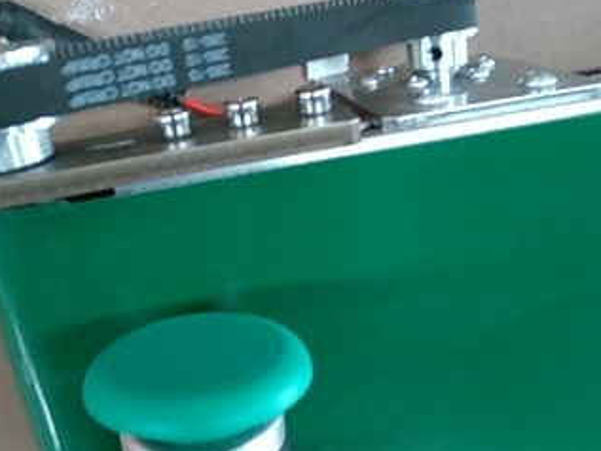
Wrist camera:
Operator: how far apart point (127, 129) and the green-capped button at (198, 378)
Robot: Approximately 60 mm
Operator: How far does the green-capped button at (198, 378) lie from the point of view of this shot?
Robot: Approximately 121 mm
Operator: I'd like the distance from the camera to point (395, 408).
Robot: Approximately 170 mm
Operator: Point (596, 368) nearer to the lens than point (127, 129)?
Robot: No
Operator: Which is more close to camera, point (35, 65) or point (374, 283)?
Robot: Point (35, 65)
